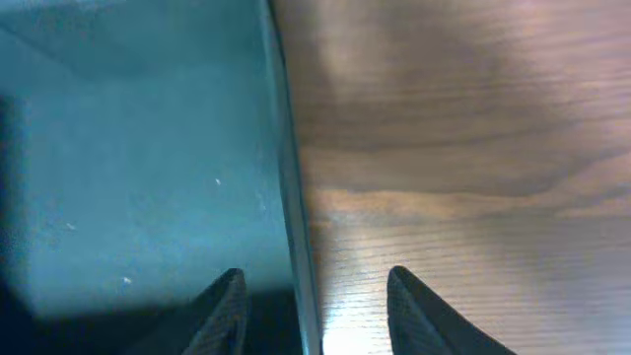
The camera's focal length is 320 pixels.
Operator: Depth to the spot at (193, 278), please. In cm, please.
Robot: 19.3 centimeters
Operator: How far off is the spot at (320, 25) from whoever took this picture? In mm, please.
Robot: 211 millimeters
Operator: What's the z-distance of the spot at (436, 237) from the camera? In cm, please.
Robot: 19.6 centimeters
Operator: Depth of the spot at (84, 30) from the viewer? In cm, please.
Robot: 16.2 centimeters
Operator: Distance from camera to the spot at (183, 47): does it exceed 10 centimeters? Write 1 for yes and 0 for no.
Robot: 1
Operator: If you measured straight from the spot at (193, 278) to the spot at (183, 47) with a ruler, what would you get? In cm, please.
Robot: 13.8 centimeters
